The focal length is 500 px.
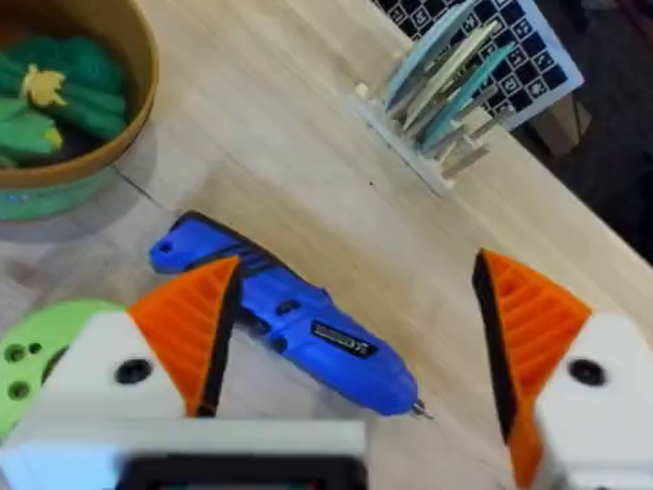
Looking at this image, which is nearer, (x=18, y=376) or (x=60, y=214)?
(x=18, y=376)

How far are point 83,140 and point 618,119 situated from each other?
2.675 meters

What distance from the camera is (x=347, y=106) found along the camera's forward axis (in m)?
0.449

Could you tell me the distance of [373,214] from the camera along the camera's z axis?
1.397 feet

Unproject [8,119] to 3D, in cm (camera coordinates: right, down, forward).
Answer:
(-14.1, -5.6, 22.6)

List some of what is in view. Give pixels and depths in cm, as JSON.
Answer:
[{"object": "blue screwdriver", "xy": [287, 316], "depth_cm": 32.2}]

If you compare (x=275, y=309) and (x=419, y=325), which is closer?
(x=275, y=309)

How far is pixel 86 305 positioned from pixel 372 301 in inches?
8.06

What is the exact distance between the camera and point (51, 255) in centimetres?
30.7

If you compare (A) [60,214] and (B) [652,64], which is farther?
(B) [652,64]

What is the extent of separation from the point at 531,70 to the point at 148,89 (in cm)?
129.5

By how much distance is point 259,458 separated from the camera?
93mm

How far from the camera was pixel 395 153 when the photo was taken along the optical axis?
0.458m

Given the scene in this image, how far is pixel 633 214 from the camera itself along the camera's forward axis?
7.135 ft

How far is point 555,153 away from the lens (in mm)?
1979

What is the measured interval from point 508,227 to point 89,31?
1.296 feet

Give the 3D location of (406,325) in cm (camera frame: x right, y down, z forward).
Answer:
(6.5, 6.6, 40.7)

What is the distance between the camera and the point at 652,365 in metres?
0.116
